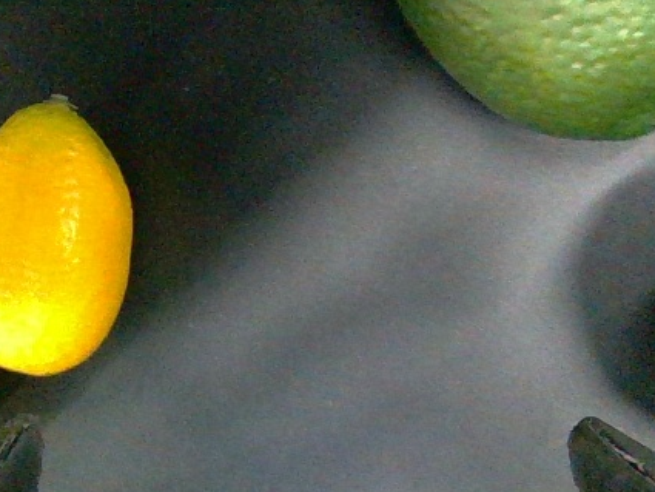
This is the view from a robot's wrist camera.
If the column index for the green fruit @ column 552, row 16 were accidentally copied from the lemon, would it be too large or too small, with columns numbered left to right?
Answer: Too small.
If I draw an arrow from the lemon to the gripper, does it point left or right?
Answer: Right.
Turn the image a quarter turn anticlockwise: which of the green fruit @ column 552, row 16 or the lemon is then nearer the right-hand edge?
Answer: The lemon.
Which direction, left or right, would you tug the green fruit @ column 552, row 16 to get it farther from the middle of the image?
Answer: Right.
